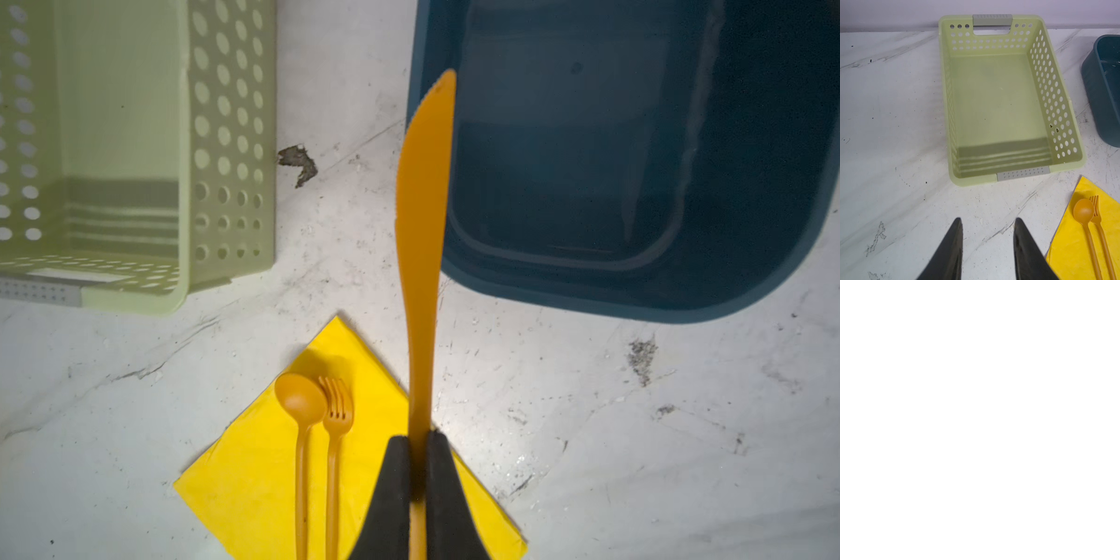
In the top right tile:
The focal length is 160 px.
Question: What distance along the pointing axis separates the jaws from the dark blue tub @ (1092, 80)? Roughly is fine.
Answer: 30 cm.

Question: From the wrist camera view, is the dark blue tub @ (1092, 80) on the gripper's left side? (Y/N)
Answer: N.

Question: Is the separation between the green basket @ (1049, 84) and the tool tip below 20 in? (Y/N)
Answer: Y.

